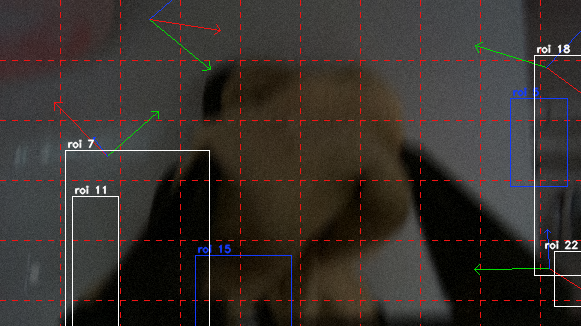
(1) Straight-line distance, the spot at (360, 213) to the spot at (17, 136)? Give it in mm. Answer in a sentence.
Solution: I'd say 148 millimeters.
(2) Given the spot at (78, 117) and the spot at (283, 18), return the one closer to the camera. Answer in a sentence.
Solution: The spot at (78, 117) is closest.
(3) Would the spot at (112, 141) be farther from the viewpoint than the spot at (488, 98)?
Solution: no
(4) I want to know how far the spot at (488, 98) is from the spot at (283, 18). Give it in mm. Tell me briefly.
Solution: Around 155 millimeters, point to point.
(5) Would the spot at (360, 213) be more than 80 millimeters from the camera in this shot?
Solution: yes
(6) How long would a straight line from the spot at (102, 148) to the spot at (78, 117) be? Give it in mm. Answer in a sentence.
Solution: They're about 16 millimeters apart.
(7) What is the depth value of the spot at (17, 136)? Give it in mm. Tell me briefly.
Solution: 125 millimeters from the camera.
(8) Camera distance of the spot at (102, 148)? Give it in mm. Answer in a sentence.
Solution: That's 136 millimeters.
